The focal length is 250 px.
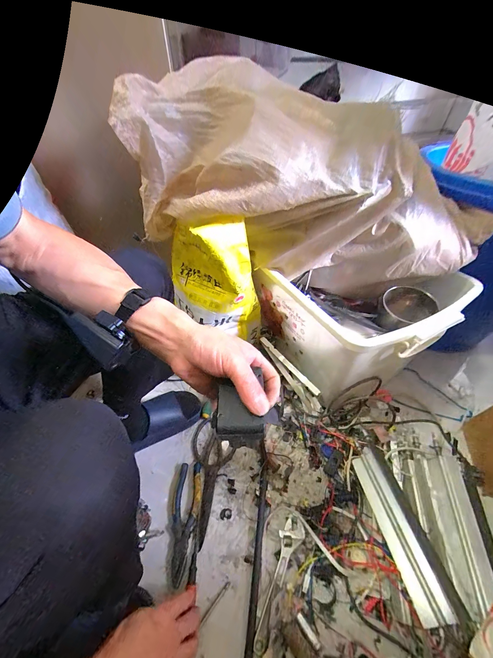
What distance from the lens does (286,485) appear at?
578 mm

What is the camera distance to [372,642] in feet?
1.373

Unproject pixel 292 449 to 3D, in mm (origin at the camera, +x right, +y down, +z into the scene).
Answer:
(116, 303, 637)

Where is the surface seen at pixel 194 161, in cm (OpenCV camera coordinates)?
(-9.6, -30.8, 46.6)

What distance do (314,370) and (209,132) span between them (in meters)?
0.578

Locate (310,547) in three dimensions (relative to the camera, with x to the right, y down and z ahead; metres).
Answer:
(0.128, 0.433, 0.505)

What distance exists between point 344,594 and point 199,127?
868mm

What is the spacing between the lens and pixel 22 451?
32.6 cm

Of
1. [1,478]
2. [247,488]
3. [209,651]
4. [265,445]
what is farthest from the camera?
[265,445]

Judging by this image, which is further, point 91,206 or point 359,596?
point 91,206

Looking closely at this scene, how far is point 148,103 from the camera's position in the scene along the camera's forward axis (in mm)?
420

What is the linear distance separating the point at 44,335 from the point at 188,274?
289 mm

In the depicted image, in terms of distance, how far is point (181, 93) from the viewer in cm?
43.6

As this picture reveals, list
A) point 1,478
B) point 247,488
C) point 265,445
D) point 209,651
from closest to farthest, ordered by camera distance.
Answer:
point 1,478, point 209,651, point 247,488, point 265,445

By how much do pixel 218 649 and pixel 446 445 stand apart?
2.046 ft

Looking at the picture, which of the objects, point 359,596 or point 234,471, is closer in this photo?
point 359,596

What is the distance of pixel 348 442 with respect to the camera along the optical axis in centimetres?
62.1

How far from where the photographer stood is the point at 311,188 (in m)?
0.404

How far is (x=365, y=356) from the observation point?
1.727 feet

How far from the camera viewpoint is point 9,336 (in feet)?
1.156

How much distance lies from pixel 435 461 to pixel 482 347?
19.38 inches

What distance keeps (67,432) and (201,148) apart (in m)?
0.507
